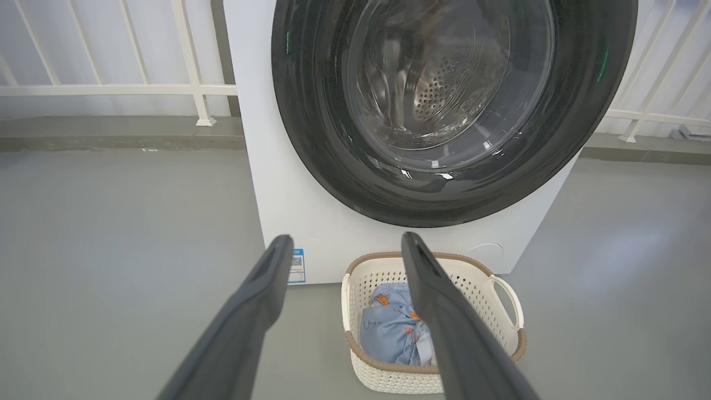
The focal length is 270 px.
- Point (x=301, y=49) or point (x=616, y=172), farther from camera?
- That's point (x=616, y=172).
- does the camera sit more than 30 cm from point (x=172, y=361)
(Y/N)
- Y
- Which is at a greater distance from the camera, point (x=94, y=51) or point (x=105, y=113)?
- The farther one is point (x=105, y=113).
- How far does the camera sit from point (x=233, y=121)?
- It's about 121.2 cm away.
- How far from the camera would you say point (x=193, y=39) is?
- Depth: 101.7 cm.
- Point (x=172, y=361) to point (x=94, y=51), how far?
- They're about 122.2 cm apart.
